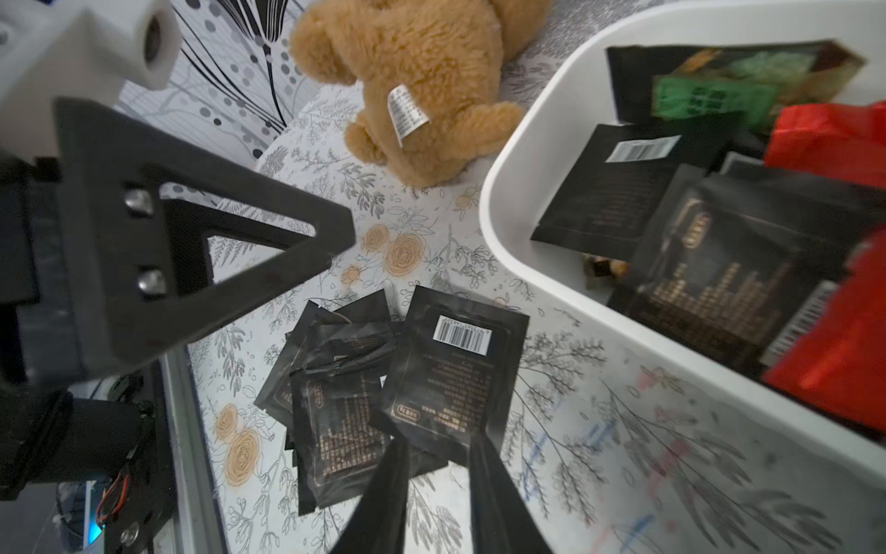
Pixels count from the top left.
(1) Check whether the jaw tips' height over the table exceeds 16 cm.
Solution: Nope
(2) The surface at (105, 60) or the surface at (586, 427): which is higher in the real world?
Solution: The surface at (105, 60)
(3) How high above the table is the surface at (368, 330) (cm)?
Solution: 2.1 cm
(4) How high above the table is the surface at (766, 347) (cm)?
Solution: 2.8 cm
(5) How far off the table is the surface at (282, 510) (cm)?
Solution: 0.0 cm
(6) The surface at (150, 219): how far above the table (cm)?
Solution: 16.3 cm
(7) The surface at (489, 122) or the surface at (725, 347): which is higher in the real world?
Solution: The surface at (489, 122)
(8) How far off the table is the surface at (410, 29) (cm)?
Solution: 10.8 cm
